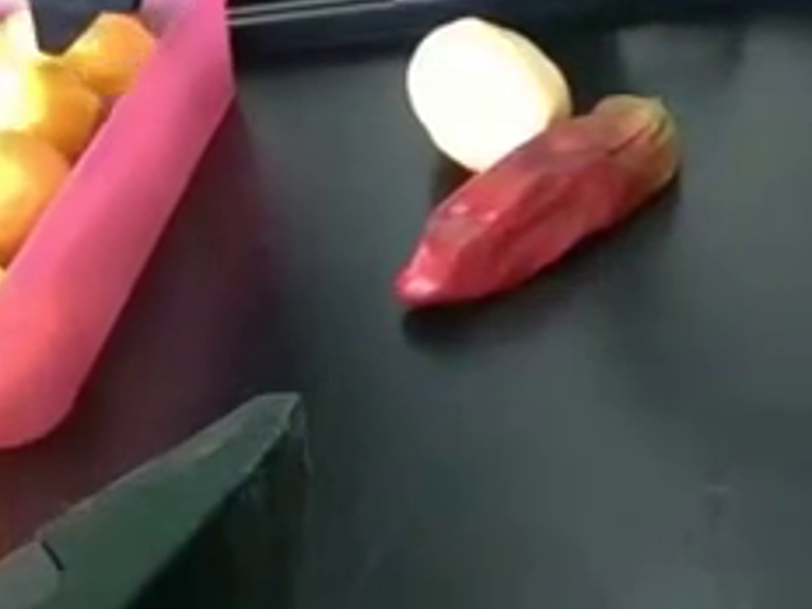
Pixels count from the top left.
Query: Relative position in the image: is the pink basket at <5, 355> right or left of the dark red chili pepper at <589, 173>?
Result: left
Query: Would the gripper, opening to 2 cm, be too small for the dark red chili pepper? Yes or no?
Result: yes
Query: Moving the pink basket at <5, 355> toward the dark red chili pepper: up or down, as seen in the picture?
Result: up
